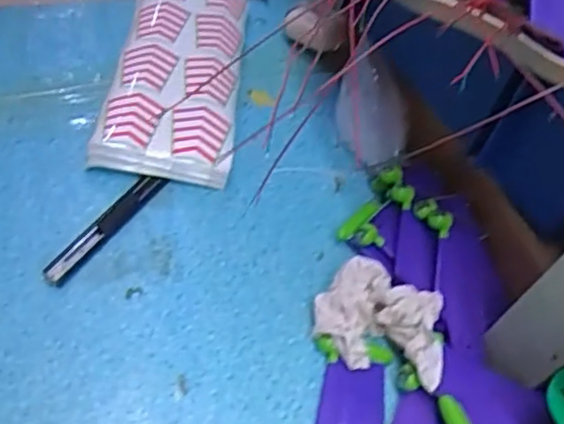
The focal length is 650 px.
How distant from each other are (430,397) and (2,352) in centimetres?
24.4

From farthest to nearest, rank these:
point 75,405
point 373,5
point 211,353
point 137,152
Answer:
point 137,152
point 211,353
point 75,405
point 373,5

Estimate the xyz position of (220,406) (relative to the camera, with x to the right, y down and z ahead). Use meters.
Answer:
(-0.036, 0.109, 0.371)

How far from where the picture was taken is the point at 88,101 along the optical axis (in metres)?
0.480

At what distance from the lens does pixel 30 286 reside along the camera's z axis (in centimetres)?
38.4

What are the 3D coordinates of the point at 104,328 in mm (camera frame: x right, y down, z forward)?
(-106, 70, 382)

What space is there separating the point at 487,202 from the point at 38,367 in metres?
0.292

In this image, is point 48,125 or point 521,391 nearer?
point 521,391

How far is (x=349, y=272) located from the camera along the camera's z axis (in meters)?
0.406

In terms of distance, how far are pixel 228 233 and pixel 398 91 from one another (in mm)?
159

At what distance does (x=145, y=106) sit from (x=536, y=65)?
10.14 inches

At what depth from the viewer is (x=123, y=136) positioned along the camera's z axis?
430 mm

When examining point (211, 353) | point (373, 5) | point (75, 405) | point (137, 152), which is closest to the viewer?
point (373, 5)

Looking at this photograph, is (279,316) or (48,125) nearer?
(279,316)

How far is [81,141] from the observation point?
18.07 inches

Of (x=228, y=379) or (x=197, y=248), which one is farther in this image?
(x=197, y=248)

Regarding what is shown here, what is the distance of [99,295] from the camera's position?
0.394 metres

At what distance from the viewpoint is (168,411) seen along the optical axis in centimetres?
36.2

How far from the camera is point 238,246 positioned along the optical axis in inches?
17.04

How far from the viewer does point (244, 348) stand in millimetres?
394

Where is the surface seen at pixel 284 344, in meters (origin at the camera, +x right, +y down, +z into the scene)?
(0.000, 0.080, 0.401)

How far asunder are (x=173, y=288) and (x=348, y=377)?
11.6 centimetres

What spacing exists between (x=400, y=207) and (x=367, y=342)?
0.093 meters
